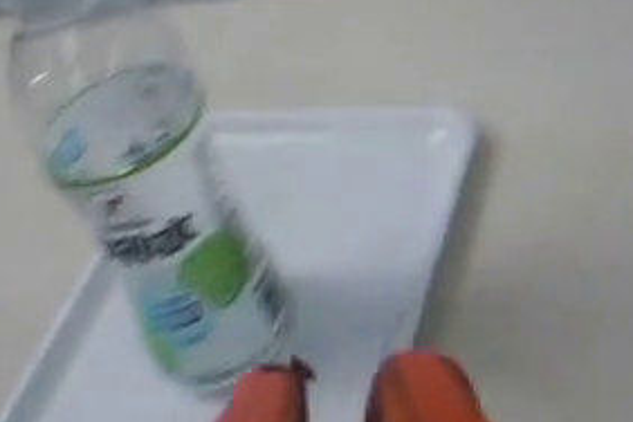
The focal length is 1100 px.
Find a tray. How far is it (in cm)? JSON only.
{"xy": [349, 194], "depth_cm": 62.4}
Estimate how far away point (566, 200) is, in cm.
57.4
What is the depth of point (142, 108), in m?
0.437
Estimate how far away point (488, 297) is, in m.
0.540
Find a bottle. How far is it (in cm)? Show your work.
Position in the image: (108, 102)
Edges: (56, 187), (203, 114)
Apparent size = √((203 − 56)² + (187 − 114)²) = 164 px
Real size ≈ 6.6 cm
Depth = focal length × real size / apparent size = 1100 × 6.6 / 164 = 44.3 cm
